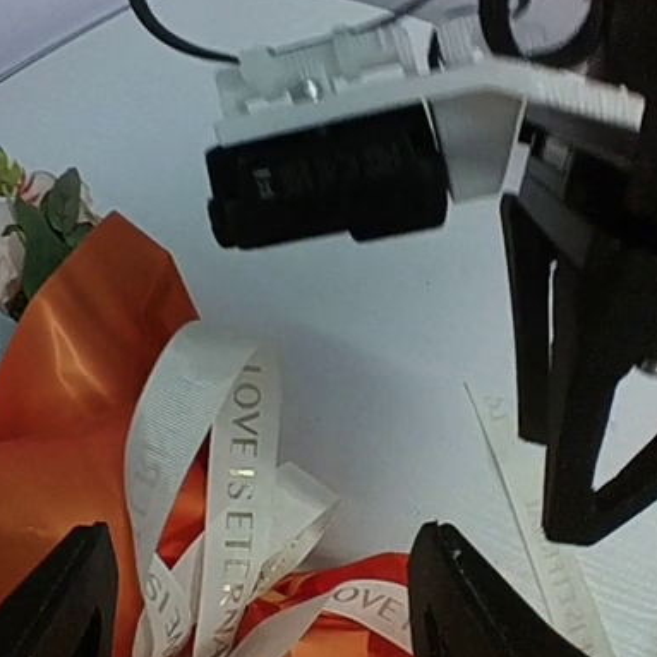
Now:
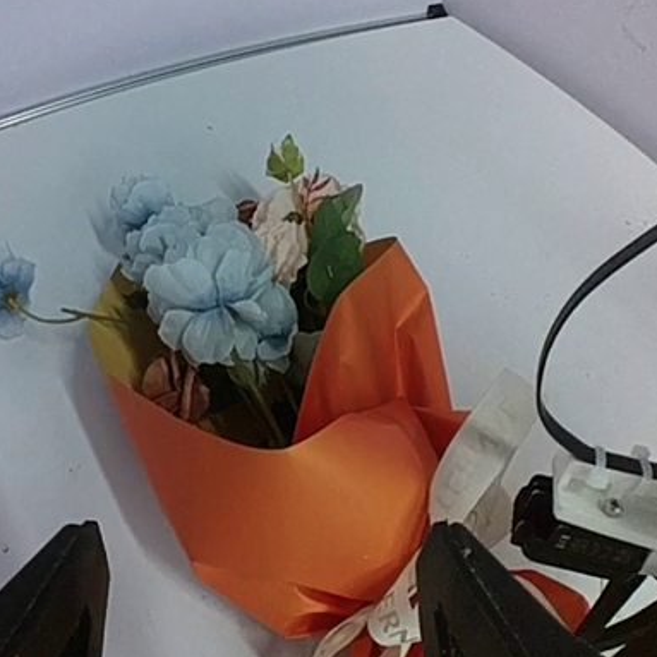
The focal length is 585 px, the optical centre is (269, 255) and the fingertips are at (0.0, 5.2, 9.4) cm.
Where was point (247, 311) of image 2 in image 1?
out of view
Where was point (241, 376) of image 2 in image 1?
out of view
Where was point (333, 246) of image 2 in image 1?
[40, 245]
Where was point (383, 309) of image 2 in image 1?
[107, 296]
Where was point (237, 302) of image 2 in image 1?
out of view
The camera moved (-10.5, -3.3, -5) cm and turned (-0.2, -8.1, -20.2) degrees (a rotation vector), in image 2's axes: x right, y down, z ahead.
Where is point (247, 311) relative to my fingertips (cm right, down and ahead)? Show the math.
Same point in image 1: out of view, so can't triangulate
Depth ≈ 28.3 cm
Right of the camera = (x - centre x) * depth / focal length = (247 - 269) * 28.3 / 585 = -1.1 cm
Down from the camera = (y - centre y) * depth / focal length = (311 - 255) * 28.3 / 585 = 2.7 cm
Offset = (right, down, depth) - fingertips = (-1.1, 2.7, 28.3) - (0.0, 5.2, 9.4) = (-1.1, -2.5, 18.9) cm
Between the fingers? no
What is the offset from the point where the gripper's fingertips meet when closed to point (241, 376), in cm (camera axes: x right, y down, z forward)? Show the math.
Same point in image 1: out of view, so can't triangulate
Depth ≈ 29.6 cm
Right of the camera = (x - centre x) * depth / focal length = (241 - 269) * 29.6 / 585 = -1.4 cm
Down from the camera = (y - centre y) * depth / focal length = (376 - 255) * 29.6 / 585 = 6.1 cm
Offset = (right, down, depth) - fingertips = (-1.4, 6.1, 29.6) - (0.0, 5.2, 9.4) = (-1.4, 0.9, 20.2) cm
Between the fingers? no
